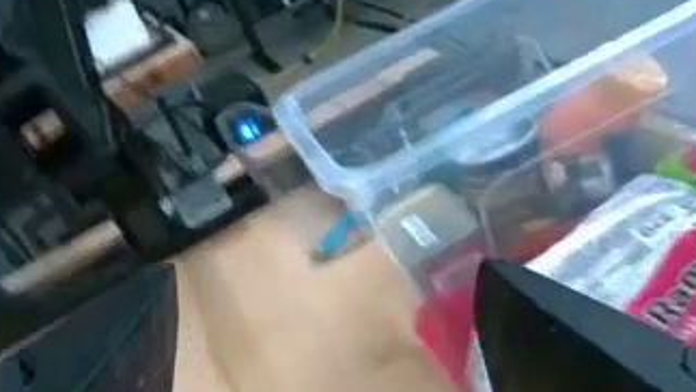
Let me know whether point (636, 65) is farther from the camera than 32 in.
No.

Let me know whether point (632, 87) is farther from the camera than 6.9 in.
Yes.

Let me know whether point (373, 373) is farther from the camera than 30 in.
No.

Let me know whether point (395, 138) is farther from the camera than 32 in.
No.

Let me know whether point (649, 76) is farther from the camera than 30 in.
No.

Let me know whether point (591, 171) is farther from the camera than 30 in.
No.

